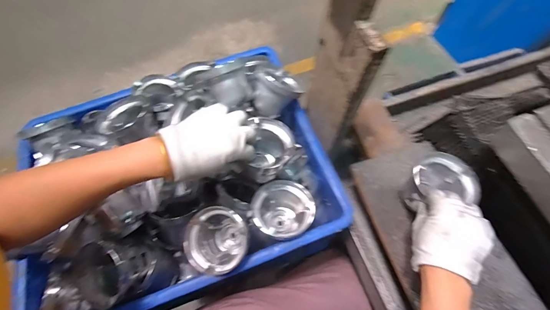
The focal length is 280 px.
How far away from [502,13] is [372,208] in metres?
1.260

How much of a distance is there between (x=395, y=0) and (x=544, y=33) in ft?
3.012

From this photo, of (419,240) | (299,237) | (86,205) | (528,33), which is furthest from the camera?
(528,33)

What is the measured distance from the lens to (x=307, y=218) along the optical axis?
0.436 metres

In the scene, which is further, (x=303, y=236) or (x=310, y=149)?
(x=310, y=149)

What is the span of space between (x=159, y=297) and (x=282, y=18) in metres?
1.460

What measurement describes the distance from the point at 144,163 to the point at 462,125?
469mm

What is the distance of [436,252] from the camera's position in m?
0.329

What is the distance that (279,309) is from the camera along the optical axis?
0.505 meters

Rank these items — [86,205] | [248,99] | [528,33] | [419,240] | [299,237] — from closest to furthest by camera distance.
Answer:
[86,205] < [419,240] < [299,237] < [248,99] < [528,33]

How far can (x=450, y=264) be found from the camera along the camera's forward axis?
323mm

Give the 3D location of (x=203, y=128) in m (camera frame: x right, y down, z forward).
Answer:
(-0.088, -0.033, 0.350)

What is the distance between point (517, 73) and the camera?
0.651 meters

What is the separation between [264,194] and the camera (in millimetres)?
455

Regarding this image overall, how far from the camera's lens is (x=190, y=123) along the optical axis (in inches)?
13.76

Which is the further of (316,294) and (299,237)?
(316,294)

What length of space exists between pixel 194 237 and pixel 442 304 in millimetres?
328

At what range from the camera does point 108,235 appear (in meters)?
0.406

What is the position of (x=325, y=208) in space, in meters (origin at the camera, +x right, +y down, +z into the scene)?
(0.095, 0.101, 0.533)

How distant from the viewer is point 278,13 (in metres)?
1.508

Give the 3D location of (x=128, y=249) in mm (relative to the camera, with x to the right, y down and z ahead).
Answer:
(-211, 135, 405)

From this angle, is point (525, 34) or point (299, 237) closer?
point (299, 237)

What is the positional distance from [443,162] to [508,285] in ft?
0.666
